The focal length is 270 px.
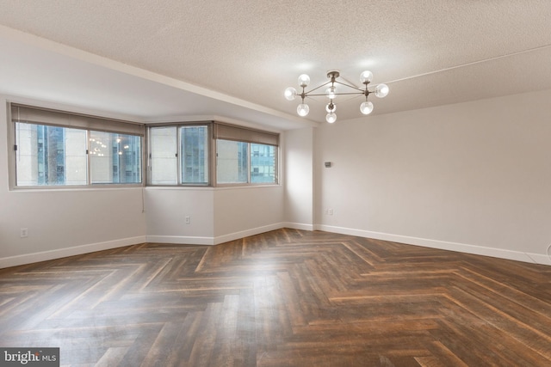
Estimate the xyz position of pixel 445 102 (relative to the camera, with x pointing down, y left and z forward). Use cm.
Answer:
(-122, -256, 399)

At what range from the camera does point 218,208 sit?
4.57 m

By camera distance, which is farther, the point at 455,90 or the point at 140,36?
the point at 455,90

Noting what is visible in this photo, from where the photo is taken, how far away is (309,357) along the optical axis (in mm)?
1719

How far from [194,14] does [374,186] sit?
407 centimetres

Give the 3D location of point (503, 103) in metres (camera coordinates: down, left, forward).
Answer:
(-1.11, -3.17, 3.69)

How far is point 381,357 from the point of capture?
1.72 meters

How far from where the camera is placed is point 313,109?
14.4 feet

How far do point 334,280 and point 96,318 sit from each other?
2.26 metres

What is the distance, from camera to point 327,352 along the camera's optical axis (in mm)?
1770

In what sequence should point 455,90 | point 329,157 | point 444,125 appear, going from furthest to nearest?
point 329,157, point 444,125, point 455,90

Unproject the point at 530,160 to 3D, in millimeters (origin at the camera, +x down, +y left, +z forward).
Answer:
(-310, -3403, 3539)

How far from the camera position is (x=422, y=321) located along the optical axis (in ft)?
7.01

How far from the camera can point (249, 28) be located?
2.00 m

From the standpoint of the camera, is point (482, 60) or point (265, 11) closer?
point (265, 11)

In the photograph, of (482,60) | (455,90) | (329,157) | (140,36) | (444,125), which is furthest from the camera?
(329,157)

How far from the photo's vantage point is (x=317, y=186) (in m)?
5.64

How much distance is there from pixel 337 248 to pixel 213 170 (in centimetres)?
243

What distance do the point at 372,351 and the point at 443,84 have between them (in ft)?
10.1

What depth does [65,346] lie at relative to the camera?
1.83 meters

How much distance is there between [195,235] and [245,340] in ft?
9.43

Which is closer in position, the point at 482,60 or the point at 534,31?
the point at 534,31

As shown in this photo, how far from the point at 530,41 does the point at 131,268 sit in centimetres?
466
